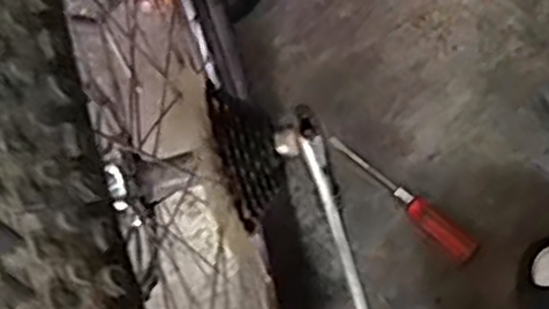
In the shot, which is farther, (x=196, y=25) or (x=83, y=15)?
(x=83, y=15)

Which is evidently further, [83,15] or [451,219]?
[83,15]

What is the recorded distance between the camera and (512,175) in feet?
2.841

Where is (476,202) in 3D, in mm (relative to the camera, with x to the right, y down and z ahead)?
(216, 51, 867)

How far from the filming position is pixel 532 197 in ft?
2.822

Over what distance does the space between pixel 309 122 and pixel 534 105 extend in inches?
17.68

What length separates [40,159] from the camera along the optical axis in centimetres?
24.3

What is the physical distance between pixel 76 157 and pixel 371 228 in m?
0.652

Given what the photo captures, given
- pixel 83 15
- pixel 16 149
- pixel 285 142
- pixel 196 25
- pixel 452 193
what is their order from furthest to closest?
pixel 83 15, pixel 452 193, pixel 196 25, pixel 285 142, pixel 16 149

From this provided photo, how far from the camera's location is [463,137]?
0.899 metres

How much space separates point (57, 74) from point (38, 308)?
0.225 ft

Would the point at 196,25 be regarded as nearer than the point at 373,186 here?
Yes

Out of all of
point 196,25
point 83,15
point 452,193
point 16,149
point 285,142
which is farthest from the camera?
point 83,15

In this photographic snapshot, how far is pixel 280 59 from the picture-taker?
0.943 metres

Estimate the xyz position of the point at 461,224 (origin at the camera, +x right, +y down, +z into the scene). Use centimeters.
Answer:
(20.0, 7.4, 86.9)

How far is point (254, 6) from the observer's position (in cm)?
98.2

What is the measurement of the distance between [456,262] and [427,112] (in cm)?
16.8

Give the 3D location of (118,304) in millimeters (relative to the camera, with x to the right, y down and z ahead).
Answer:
(-47, 45, 253)

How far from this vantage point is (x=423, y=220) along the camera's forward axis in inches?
34.11

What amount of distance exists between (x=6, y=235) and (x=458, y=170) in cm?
71.2

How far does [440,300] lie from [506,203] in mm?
125

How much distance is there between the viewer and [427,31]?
0.927 metres

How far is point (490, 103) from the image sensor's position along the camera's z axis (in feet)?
2.973
